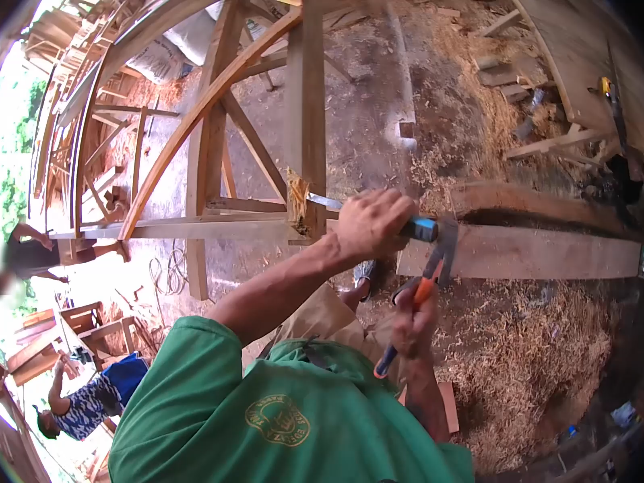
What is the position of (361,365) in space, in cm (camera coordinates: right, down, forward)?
(9.1, 28.3, 50.8)

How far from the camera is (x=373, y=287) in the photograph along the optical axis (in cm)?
130.6

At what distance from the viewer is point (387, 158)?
124.5cm

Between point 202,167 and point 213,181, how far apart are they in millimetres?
61

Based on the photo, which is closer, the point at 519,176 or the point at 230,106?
the point at 230,106

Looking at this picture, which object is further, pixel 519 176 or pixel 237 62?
pixel 519 176

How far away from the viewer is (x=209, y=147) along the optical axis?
640 millimetres

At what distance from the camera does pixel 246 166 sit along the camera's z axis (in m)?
1.51

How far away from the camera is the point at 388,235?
29.2 centimetres

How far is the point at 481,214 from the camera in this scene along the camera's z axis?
106.1 centimetres

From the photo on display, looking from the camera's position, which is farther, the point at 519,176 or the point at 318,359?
the point at 519,176

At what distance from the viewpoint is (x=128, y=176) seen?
1920 mm

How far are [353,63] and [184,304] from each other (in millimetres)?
2129

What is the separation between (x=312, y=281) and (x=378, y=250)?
100 mm

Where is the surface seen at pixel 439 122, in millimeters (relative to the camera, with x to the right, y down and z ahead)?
(652, -663, 1144)

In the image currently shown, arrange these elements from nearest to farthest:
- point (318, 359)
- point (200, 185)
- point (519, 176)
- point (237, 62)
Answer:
point (237, 62) → point (318, 359) → point (200, 185) → point (519, 176)

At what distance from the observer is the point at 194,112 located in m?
0.40

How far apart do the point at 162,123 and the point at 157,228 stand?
1.72m

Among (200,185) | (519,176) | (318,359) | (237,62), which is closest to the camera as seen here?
(237,62)

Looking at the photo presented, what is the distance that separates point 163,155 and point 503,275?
133.7 centimetres

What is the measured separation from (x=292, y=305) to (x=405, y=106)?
1311 mm

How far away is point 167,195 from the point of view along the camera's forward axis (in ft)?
5.52

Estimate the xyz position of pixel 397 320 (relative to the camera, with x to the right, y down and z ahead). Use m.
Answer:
(0.110, 0.115, 0.337)
